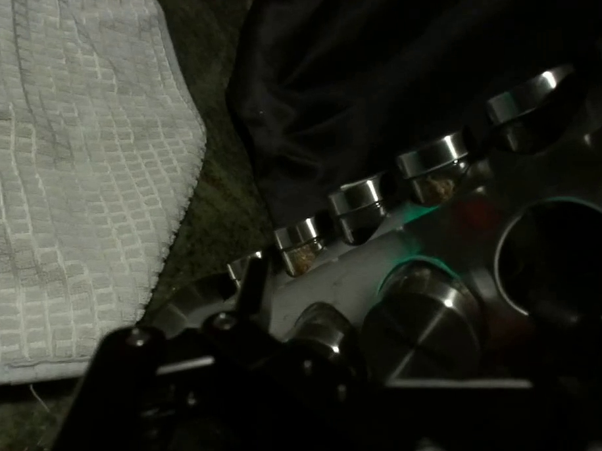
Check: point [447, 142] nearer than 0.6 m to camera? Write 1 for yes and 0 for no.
1
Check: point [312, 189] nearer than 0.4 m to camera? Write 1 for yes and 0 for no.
0
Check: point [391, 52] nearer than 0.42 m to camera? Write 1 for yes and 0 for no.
0
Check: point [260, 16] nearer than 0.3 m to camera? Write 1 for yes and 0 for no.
0
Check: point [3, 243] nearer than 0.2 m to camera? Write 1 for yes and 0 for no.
0
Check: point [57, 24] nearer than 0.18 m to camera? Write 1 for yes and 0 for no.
0
